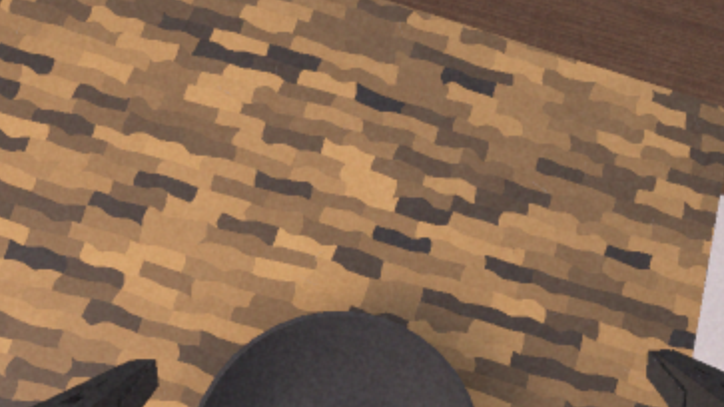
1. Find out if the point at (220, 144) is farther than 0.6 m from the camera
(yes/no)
No
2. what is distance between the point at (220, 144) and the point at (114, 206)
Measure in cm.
~7.8 cm
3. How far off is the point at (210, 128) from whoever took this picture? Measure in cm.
~45.4 cm
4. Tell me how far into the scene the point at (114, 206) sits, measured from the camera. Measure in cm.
~43.8 cm
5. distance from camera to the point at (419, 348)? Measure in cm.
~40.1 cm
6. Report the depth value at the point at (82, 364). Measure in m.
~0.414 m
